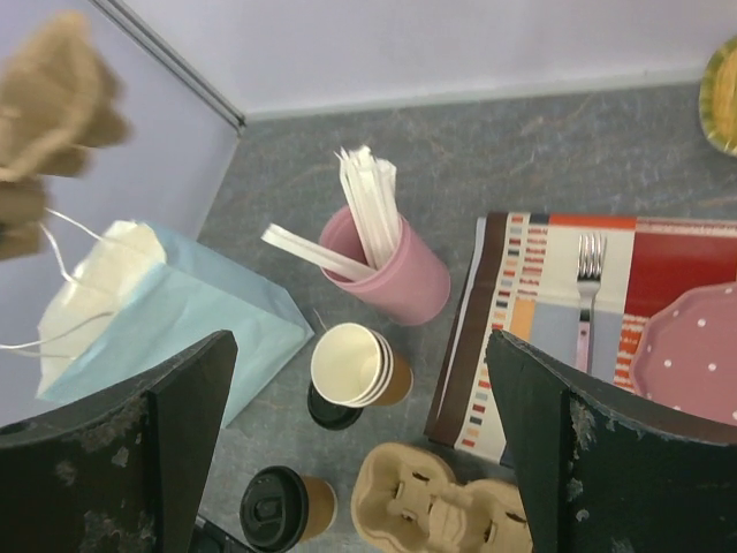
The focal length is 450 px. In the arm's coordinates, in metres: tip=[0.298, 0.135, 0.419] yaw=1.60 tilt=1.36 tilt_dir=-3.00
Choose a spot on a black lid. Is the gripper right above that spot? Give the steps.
Black lid: at (274, 504)
Where the gripper would land: (550, 448)
Gap right in the picture: about -0.278 m
Gap up in the picture: about -0.049 m
Picture right, in the arm's axes = (cos(yaw), sin(yaw)) = (cos(1.60), sin(1.60)) = (-0.029, 1.000)
Picture up, in the arm's axes = (-sin(yaw), cos(yaw)) = (-1.000, -0.029)
Move = gap right * picture right + gap up * picture up = -0.278 * (-0.029, 1.000) + (-0.049) * (-1.000, -0.029) = (0.057, -0.277) m
Goal = tip + move = (0.298, 0.135) + (0.057, -0.277) = (0.355, -0.142) m
Length of the move = sqrt(0.057^2 + (-0.277)^2) = 0.283 m
Lined up (within 0.02 m)? 0.283 >= 0.02, so no
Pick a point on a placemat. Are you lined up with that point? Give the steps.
Placemat: at (521, 290)
Where the gripper would land: (550, 448)
Gap right in the picture: about 0.000 m
Gap up in the picture: about 0.179 m
Picture right, in the arm's axes = (cos(yaw), sin(yaw)) = (cos(1.60), sin(1.60)) = (-0.029, 1.000)
Picture up, in the arm's axes = (-sin(yaw), cos(yaw)) = (-1.000, -0.029)
Move = gap right * picture right + gap up * picture up = 0.000 * (-0.029, 1.000) + 0.179 * (-1.000, -0.029) = (-0.179, -0.005) m
Goal = tip + move = (0.298, 0.135) + (-0.179, -0.005) = (0.119, 0.130) m
Length of the move = sqrt((-0.179)^2 + (-0.005)^2) = 0.179 m
Lined up (within 0.02 m)? 0.179 >= 0.02, so no
